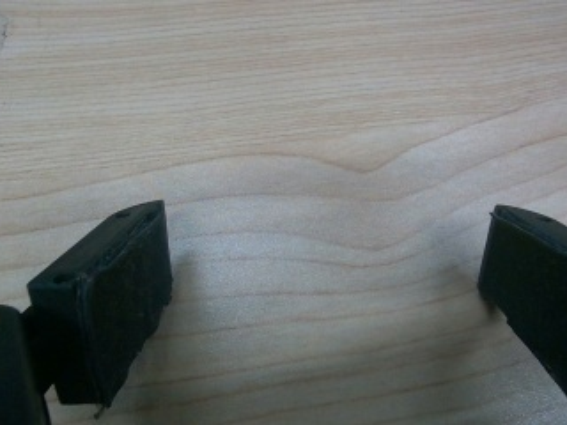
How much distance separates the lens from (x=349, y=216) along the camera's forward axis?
0.400 feet

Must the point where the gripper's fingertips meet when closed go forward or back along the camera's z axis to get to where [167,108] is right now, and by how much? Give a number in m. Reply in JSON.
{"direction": "forward", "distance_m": 0.026}

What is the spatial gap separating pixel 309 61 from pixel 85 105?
0.277ft

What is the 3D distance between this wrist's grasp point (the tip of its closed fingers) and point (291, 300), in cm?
2.0

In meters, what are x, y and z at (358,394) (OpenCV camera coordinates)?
(0.020, 0.048, 0.101)

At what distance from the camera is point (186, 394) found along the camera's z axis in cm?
10.1

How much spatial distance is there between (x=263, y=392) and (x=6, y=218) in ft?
0.312

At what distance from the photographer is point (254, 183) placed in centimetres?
12.7

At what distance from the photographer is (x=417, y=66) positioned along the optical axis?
149 mm

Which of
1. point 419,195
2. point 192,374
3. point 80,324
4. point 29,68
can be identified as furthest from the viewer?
point 29,68

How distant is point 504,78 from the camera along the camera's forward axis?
146 mm

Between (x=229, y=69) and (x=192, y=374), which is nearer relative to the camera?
(x=192, y=374)

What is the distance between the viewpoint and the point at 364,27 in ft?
0.518

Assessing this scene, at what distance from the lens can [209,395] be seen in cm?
10.1

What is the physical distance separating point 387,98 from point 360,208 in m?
0.047

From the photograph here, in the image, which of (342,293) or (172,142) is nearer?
(342,293)

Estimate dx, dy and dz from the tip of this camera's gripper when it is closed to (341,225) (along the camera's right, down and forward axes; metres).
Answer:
(0.006, -0.003, 0.007)

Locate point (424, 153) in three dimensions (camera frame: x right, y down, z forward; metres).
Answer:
(0.049, -0.020, 0.132)

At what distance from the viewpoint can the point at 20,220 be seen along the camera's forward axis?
0.396ft

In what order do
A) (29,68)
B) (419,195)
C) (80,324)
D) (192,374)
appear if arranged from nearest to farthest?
1. (80,324)
2. (192,374)
3. (419,195)
4. (29,68)

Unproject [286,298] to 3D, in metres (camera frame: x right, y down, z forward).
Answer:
(0.001, 0.025, 0.111)

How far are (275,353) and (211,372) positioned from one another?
18 millimetres

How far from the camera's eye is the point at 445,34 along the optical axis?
6.15 inches

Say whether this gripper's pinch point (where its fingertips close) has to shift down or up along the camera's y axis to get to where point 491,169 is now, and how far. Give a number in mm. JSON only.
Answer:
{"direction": "up", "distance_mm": 22}

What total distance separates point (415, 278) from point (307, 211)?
1.52 inches

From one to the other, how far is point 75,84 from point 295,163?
0.290 ft

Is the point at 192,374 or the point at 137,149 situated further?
the point at 137,149
